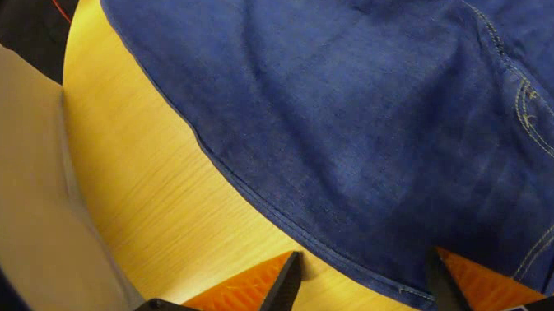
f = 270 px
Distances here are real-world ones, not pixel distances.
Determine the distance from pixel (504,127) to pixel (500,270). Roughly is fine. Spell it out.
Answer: Ten centimetres
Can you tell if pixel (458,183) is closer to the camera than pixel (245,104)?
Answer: Yes
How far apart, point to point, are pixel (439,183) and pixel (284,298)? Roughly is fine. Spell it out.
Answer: Eleven centimetres
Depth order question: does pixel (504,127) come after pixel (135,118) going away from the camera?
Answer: No
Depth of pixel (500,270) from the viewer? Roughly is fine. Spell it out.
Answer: Nine centimetres
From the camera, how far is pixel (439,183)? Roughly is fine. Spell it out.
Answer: Twelve centimetres
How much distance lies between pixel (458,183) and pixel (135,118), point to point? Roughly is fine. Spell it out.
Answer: Twenty-three centimetres
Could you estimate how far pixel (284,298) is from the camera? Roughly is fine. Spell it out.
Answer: Eleven centimetres
